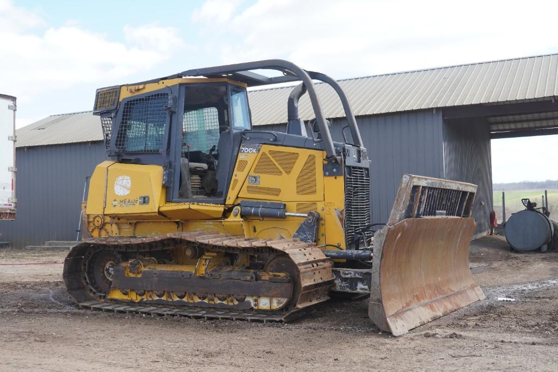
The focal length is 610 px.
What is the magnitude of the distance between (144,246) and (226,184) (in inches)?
54.5

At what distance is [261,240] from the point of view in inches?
288

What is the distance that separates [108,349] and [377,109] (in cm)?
1298

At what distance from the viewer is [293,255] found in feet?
22.5

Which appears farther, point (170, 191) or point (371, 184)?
point (371, 184)

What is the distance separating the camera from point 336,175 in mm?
7785

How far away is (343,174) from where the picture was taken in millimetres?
7777

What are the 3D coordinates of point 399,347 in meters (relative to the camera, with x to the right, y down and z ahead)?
(1.16, 1.55, 5.86)

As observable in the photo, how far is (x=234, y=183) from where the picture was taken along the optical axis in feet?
26.9

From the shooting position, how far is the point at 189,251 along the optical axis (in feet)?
26.6

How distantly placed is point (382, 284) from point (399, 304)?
1.44 feet

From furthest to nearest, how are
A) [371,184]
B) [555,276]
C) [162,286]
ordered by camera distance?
[371,184], [555,276], [162,286]

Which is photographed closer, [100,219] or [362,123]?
[100,219]

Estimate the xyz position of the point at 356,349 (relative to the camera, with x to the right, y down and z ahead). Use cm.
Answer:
(74, 157, 583)

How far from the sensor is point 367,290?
7.04m

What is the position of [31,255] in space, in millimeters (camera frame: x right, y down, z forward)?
(-7775, 2170, 19141)

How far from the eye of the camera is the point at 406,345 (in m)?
5.97

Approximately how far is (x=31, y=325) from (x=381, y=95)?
1422cm

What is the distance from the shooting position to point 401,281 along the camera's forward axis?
7035 mm

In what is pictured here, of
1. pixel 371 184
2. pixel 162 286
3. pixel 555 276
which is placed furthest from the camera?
pixel 371 184

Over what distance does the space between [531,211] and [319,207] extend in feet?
38.9

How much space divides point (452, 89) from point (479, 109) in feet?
5.44
